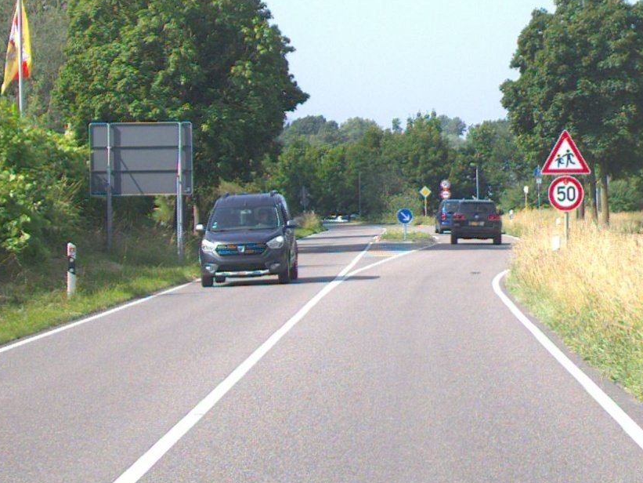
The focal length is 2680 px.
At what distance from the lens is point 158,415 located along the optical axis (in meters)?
19.6

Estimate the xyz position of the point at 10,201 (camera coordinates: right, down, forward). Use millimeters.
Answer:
(-5332, -688, 46260)

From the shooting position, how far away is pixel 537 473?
50.3 feet

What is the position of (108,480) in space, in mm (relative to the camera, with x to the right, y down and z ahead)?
(-1192, 1325, 15072)

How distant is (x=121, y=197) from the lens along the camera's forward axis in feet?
225

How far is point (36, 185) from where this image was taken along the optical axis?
46.2 m

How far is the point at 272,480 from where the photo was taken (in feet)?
48.8

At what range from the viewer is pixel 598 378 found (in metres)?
23.6

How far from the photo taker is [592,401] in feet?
68.3

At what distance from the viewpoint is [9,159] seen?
5312 centimetres

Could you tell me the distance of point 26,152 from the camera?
5412 centimetres
